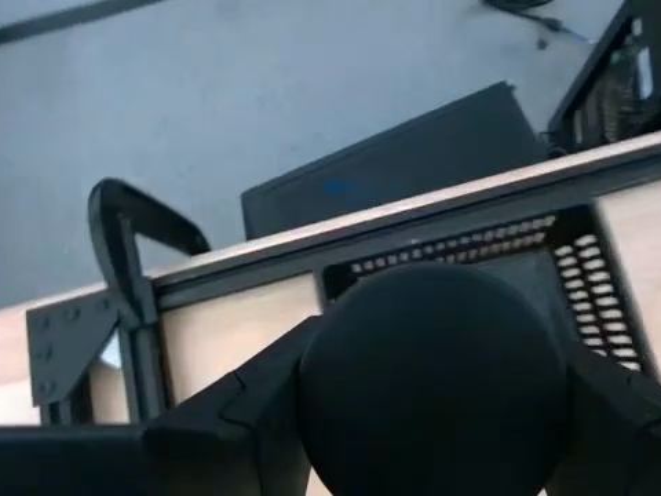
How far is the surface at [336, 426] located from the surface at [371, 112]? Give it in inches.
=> I'd say 49.6in.
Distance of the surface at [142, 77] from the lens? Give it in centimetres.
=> Somewhere near 138.3cm.
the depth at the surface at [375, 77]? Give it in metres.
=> Depth: 1.278m.
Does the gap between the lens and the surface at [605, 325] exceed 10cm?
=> Yes
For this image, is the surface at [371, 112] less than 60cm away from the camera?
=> No
